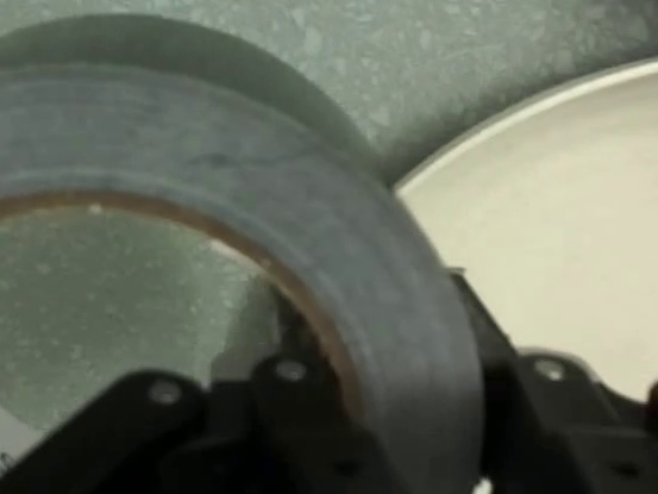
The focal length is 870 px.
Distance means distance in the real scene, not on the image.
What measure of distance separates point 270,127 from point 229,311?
0.204 m

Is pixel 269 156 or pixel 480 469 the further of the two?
pixel 480 469

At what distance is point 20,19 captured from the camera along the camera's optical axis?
248 mm

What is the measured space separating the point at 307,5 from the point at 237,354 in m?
0.136

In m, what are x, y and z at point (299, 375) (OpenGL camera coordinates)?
(-0.005, -0.019, -0.128)

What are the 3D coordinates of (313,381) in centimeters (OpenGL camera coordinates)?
(-0.2, -1.9, -12.6)

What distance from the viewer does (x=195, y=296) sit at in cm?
31.3

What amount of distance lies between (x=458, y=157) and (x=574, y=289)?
0.259 ft

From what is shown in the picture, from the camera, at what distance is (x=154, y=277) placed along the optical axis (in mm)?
307

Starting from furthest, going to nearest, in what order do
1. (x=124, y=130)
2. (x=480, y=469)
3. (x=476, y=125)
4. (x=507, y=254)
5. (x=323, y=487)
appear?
1. (x=507, y=254)
2. (x=476, y=125)
3. (x=480, y=469)
4. (x=124, y=130)
5. (x=323, y=487)

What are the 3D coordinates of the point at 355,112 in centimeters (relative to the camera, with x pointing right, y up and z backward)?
(0.8, 4.2, -27.7)

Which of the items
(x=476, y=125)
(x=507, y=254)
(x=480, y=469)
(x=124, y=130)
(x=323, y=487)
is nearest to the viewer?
(x=323, y=487)

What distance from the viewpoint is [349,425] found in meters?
0.109

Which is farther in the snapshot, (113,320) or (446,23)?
(113,320)

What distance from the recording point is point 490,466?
0.139 meters

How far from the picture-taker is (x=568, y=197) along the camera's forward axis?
0.290 metres

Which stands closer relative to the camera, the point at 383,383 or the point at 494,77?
the point at 383,383

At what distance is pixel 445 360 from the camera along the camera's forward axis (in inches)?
5.27

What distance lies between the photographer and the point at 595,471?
10.2 cm

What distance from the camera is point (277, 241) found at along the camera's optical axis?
0.126 m

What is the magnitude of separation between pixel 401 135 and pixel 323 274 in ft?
0.533

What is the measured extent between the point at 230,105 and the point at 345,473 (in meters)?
0.051
